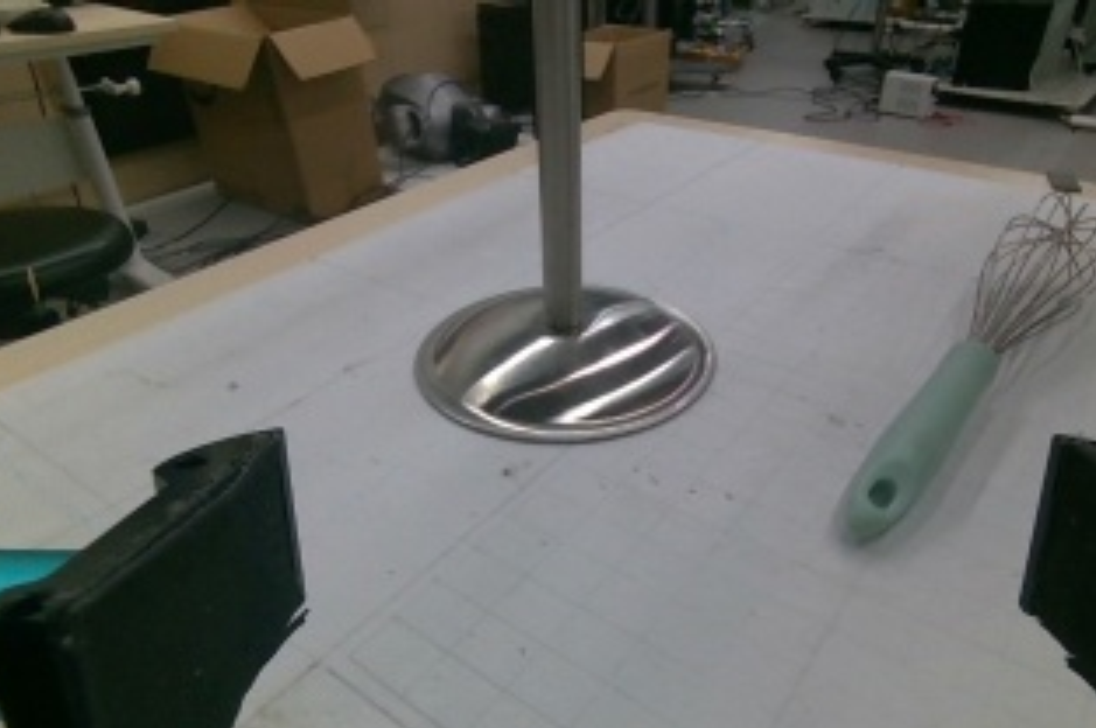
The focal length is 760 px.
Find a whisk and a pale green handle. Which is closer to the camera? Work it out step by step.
Whisk: at (1045, 267), depth ≈ 46.5 cm
Pale green handle: at (912, 446), depth ≈ 28.3 cm
Compare the depths: 28.3 < 46.5
Answer: pale green handle
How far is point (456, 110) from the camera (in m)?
2.426
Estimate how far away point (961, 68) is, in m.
3.065
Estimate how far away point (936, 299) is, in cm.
43.1
